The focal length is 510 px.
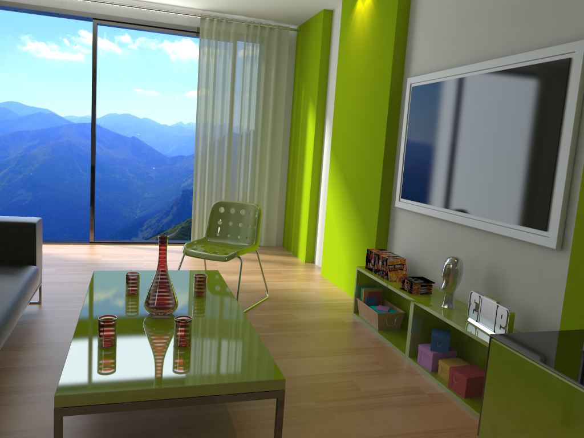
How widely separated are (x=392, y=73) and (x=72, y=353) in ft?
9.35

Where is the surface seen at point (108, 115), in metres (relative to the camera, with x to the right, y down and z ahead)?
(-4.08, -2.30, 11.24)

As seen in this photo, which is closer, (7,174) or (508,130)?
(508,130)

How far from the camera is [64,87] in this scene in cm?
1083

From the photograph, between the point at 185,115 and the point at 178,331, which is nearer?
the point at 178,331

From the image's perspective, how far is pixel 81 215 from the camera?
1136cm

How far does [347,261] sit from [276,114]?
7.57 ft

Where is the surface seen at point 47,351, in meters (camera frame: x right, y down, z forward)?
(-1.37, 0.74, 2.83)

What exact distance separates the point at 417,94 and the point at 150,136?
29.9 ft

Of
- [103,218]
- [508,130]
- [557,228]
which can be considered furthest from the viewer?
[103,218]

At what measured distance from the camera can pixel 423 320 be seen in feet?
9.99

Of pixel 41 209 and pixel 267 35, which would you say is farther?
pixel 41 209

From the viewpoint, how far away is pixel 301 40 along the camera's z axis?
19.0ft

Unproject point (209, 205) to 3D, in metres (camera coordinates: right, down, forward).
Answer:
(-0.96, -0.16, 5.88)

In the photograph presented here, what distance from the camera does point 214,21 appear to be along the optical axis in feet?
18.2

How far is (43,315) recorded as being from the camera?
3.39 m

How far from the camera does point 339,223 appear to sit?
461 cm

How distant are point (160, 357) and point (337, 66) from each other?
3474mm

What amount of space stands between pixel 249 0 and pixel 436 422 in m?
4.24

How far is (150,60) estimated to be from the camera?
11.3m

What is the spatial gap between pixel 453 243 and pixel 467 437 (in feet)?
4.00

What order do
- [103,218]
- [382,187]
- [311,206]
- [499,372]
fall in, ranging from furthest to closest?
1. [103,218]
2. [311,206]
3. [382,187]
4. [499,372]

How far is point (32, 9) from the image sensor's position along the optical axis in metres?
5.14
